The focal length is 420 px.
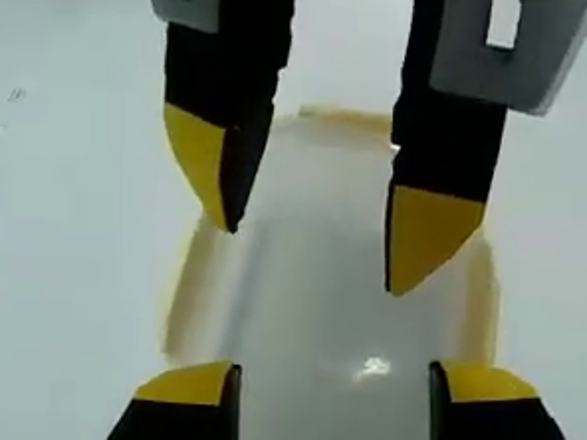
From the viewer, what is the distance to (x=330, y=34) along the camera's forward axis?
308mm

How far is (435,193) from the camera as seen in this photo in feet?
0.28

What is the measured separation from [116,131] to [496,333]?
29.2cm

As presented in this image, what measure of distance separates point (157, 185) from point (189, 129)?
17.6 cm

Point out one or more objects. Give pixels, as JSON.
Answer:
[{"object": "clear plastic food container", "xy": [338, 333]}]

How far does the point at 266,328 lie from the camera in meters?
0.22

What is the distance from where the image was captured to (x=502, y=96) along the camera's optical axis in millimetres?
67

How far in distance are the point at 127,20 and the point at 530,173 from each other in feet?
1.25

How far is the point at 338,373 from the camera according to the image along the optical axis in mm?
206

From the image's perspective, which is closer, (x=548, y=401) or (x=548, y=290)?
(x=548, y=401)

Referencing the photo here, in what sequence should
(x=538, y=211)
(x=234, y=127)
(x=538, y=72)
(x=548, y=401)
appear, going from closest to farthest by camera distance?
(x=538, y=72), (x=234, y=127), (x=548, y=401), (x=538, y=211)

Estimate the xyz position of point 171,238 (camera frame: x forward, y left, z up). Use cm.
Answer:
(25.3, 7.6, -1.3)

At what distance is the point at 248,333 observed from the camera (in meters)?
0.22

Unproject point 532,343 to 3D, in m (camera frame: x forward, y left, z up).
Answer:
(0.193, -0.125, -0.071)

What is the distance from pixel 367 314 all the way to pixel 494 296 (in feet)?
0.23

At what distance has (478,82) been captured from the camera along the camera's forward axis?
0.07 metres

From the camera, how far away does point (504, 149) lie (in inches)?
9.61

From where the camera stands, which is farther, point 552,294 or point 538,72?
point 552,294
